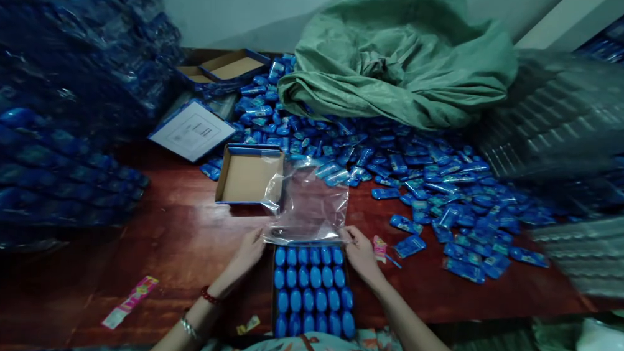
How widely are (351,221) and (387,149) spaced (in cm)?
27.2

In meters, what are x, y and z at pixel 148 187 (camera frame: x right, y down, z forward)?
(-0.410, 0.041, 0.481)

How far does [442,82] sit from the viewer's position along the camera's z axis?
1.455ft

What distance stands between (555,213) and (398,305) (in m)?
0.55

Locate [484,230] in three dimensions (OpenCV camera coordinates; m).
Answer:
(0.370, 0.157, 0.433)

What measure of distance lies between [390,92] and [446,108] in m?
0.16

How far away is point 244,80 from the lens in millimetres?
546

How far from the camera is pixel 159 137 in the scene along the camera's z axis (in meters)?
0.46

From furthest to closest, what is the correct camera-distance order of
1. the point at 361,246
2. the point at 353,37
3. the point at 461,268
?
1. the point at 353,37
2. the point at 461,268
3. the point at 361,246

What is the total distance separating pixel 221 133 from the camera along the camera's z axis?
479 millimetres

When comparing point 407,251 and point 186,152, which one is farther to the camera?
point 186,152

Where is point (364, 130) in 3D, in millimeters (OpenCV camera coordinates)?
(149, -170, 562)

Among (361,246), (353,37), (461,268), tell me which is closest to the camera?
(361,246)

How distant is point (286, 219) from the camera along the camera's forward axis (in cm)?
44.1

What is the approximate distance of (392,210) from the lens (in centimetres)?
49.0

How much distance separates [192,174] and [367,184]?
47.4 centimetres

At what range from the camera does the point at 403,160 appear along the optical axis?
516 mm

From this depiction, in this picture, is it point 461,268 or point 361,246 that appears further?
point 461,268

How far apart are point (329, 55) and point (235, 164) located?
1.246 ft

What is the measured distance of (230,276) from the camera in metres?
0.30

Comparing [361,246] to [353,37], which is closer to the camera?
[361,246]

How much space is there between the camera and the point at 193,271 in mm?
380

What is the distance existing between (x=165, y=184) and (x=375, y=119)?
0.60 meters
